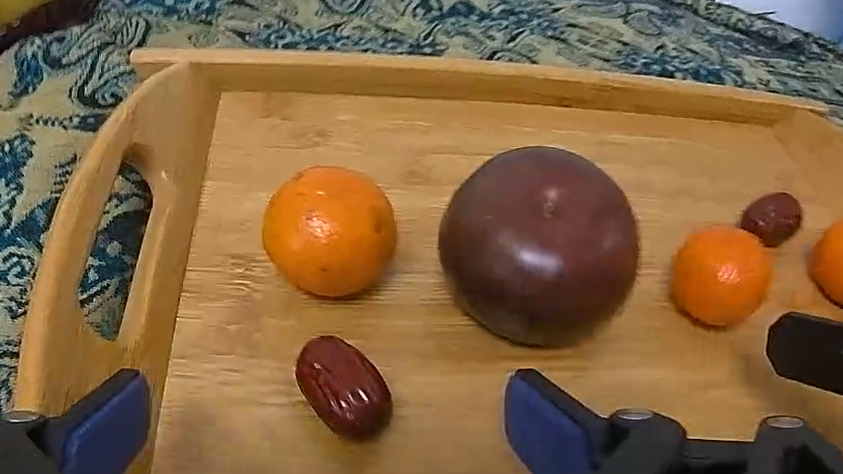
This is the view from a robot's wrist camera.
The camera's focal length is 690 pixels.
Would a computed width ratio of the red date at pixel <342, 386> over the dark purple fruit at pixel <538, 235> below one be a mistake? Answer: No.
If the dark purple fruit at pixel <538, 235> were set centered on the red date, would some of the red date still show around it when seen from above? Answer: No.
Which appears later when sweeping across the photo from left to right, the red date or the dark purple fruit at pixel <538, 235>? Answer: The dark purple fruit.
